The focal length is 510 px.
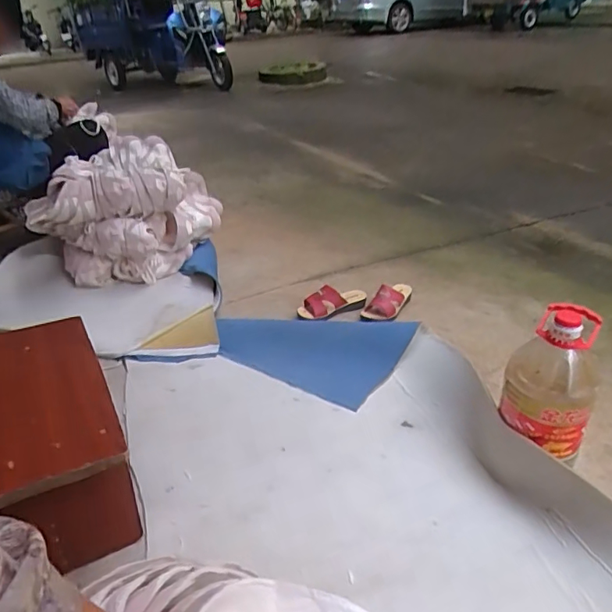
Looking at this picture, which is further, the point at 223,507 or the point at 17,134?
the point at 17,134

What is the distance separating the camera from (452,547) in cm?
85.3

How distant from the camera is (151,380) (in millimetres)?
1271

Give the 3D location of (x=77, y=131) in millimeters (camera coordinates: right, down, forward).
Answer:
(-811, -620, 1810)

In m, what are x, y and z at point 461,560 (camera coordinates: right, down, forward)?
(0.255, 0.416, 0.834)

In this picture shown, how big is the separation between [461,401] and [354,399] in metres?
0.262

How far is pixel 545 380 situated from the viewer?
847 mm

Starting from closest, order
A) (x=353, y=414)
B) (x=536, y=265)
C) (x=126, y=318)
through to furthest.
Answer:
(x=353, y=414), (x=126, y=318), (x=536, y=265)

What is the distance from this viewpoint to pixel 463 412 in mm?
1076

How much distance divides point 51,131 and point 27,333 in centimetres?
92.0

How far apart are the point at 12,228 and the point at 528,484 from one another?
5.645 ft

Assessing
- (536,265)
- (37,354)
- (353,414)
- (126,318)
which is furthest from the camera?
(536,265)

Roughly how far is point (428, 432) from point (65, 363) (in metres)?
0.716

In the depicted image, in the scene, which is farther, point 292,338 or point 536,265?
point 536,265

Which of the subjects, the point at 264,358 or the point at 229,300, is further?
the point at 229,300

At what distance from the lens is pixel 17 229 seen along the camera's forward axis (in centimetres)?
174.5

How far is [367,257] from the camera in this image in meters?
1.751

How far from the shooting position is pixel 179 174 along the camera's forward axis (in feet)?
5.447

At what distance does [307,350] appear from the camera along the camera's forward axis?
1.335 meters

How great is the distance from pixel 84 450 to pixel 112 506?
6.55 inches

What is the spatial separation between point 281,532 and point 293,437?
222 millimetres

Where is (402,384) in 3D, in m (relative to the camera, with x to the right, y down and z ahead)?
(0.222, 0.181, 1.175)

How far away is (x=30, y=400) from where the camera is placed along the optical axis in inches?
32.54
